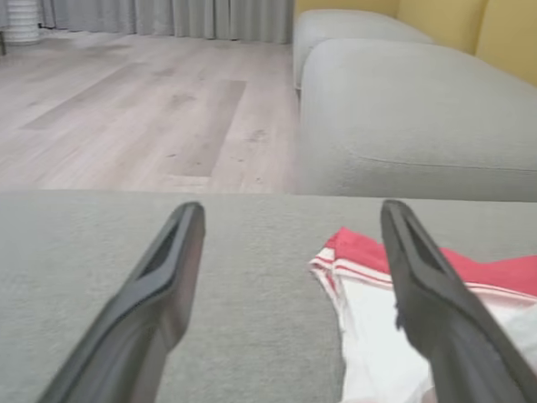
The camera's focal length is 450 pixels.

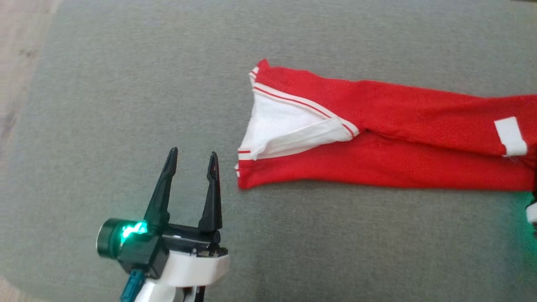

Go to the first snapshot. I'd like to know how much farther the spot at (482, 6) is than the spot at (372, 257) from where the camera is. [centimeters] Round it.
The spot at (482, 6) sits 119 centimeters further back.
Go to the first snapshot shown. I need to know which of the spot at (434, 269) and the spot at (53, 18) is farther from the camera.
The spot at (53, 18) is the more distant one.
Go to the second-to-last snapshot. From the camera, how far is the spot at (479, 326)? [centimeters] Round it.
Around 7 centimeters.
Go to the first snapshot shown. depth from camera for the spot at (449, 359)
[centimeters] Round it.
Close to 7 centimeters.
